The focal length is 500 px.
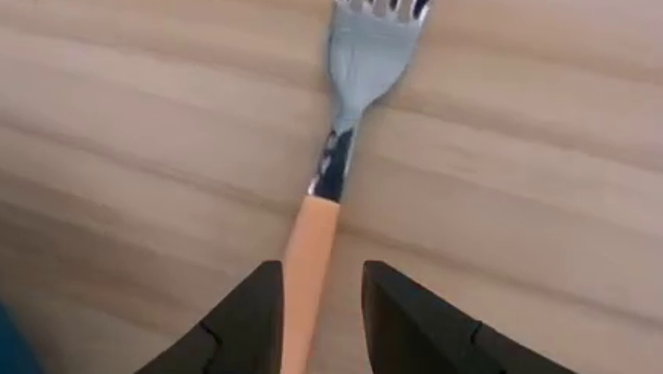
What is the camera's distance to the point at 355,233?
14.5cm

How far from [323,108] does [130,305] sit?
0.09 m

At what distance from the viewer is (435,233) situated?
0.14m

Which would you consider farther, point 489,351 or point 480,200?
point 480,200

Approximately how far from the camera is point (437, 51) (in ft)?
0.45

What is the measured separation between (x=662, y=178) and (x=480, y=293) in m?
0.06

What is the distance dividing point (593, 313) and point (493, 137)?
5.6cm

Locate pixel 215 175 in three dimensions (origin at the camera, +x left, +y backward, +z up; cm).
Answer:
(3.5, -14.6, 0.3)

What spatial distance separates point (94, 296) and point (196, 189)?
51 mm

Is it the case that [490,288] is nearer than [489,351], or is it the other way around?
[489,351]

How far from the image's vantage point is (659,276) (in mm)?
140

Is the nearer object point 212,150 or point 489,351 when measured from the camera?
point 489,351

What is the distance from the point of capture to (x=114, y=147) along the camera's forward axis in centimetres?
14.7

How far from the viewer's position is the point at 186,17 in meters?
0.14

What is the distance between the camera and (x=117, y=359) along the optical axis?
0.16 meters

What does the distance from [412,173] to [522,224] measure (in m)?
0.03

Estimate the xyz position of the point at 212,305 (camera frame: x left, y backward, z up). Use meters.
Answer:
(0.037, -0.151, -0.037)

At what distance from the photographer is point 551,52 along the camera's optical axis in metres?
0.14

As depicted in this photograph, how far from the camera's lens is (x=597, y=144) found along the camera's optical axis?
137 mm

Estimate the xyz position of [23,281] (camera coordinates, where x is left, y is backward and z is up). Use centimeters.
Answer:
(10.3, -15.5, -3.1)
